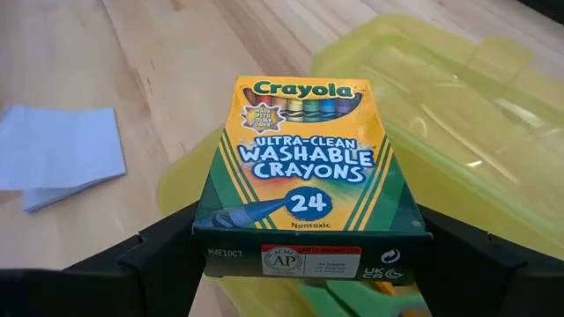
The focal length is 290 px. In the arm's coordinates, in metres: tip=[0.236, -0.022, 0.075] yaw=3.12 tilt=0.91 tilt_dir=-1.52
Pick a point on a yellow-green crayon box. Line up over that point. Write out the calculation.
Yellow-green crayon box: at (308, 214)
Spot straight below the gripper: (307, 210)
Gap right in the image: about 0.000 m
Gap up in the image: about -0.013 m
Image right, in the arm's axes = (cos(yaw), sin(yaw)) = (cos(3.12), sin(3.12)) = (-1.000, 0.022)
Image up, in the arm's axes = (-sin(yaw), cos(yaw)) = (-0.022, -1.000)
Move = gap right * image right + gap up * image up = 0.000 * (-1.000, 0.022) + (-0.013) * (-0.022, -1.000) = (0.000, 0.013) m
Target = tip + move = (0.236, -0.022) + (0.000, 0.013) = (0.236, -0.009) m
Distance to move = sqrt(0.000^2 + 0.013^2) = 0.013 m
Lined up already (within 0.02 m)? 0.013 < 0.02, so yes
